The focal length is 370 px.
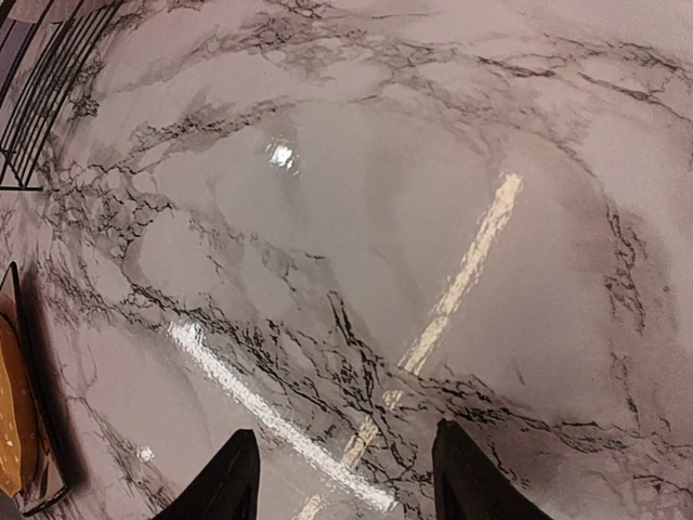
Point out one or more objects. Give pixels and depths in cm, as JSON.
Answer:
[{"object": "counter", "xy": [379, 217], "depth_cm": 13.4}]

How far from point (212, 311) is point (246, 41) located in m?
0.144

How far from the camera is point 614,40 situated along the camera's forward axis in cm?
10.1

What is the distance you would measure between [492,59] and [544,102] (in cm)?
2.7

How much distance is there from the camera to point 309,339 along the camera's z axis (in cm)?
14.0

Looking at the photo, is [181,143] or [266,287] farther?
[181,143]

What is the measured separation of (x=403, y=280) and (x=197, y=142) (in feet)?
0.426

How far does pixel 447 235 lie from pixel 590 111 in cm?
7.1

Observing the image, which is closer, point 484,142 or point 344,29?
point 484,142

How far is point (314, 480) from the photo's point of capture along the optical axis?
0.132 meters

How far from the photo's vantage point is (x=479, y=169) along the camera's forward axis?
0.121 metres

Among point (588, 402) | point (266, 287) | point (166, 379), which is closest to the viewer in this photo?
point (588, 402)

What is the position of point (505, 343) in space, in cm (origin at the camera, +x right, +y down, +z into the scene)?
(5.4, 2.8, 11.1)

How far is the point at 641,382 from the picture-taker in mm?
89

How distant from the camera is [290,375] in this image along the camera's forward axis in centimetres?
14.2

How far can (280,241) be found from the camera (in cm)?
15.1

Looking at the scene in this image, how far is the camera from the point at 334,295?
0.138 meters

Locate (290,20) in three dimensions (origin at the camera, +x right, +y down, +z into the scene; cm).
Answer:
(-2.5, -12.4, 16.7)
